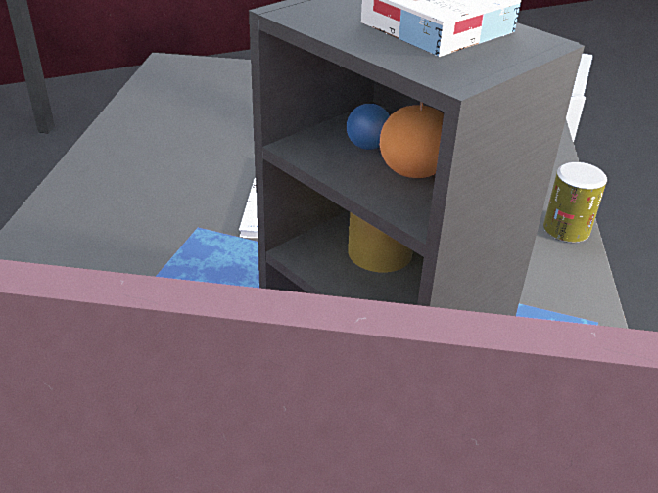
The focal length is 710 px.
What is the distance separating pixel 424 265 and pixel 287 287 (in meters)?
0.30

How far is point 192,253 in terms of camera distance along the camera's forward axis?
110.1cm

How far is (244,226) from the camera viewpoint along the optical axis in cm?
113.8

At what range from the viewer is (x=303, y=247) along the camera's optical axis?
2.826ft

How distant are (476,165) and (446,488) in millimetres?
336

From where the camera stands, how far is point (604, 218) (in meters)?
2.46

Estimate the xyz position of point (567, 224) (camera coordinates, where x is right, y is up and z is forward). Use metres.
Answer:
(0.374, 0.035, 1.132)

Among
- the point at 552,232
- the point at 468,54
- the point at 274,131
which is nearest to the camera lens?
the point at 468,54

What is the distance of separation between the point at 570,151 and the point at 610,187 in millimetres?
1352

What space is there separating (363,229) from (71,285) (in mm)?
532

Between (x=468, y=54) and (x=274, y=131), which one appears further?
(x=274, y=131)

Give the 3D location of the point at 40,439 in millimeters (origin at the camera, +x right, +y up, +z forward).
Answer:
(-140, -94, 344)

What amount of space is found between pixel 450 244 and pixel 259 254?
299mm

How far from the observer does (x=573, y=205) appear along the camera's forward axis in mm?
1110

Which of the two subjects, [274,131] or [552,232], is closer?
[274,131]

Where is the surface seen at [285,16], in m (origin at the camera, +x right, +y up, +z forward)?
(-0.041, 0.219, 0.679)

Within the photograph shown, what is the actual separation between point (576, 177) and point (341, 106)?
1.516 ft

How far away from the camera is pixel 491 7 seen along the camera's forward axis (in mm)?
619

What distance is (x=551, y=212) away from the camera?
1146mm

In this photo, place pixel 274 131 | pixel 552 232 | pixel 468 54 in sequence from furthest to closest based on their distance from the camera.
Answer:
pixel 552 232 → pixel 274 131 → pixel 468 54

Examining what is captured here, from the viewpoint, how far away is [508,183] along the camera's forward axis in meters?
0.66

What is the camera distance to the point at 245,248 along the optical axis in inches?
43.90
